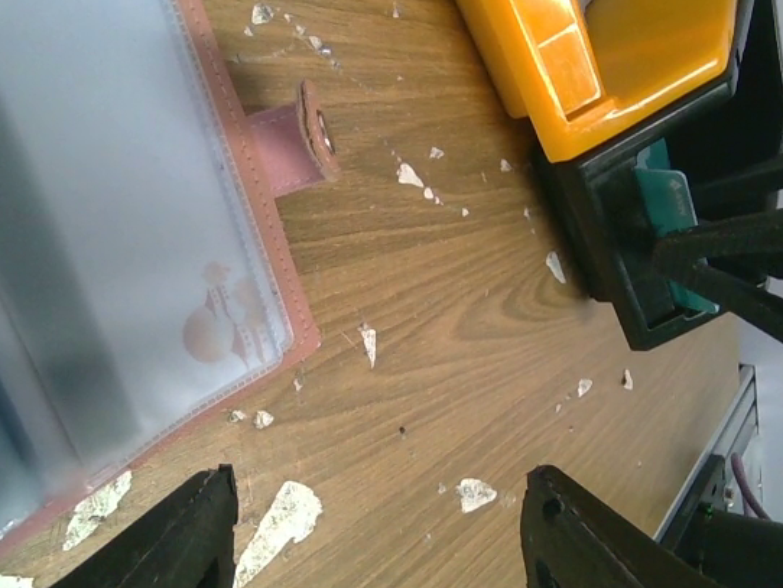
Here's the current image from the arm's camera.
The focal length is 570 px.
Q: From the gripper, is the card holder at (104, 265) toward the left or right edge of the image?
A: Left
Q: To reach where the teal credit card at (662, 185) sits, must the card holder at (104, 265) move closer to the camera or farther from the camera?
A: Farther
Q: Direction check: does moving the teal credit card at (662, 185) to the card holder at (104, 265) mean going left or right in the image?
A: Left
